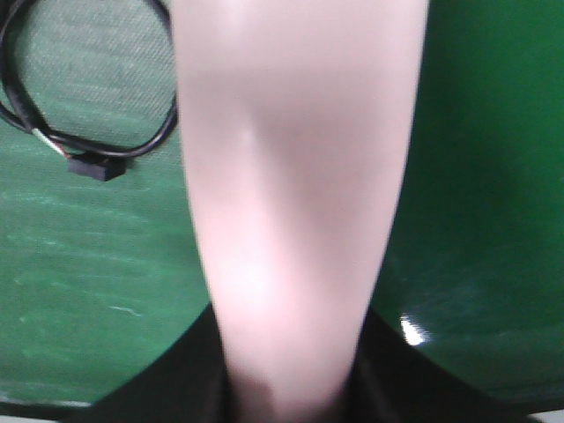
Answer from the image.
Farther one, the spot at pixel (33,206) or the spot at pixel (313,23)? spot at pixel (33,206)
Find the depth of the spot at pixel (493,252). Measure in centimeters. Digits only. 19.3
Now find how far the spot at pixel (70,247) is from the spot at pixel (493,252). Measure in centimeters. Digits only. 18.2
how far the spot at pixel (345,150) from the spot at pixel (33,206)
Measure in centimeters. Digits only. 15.2
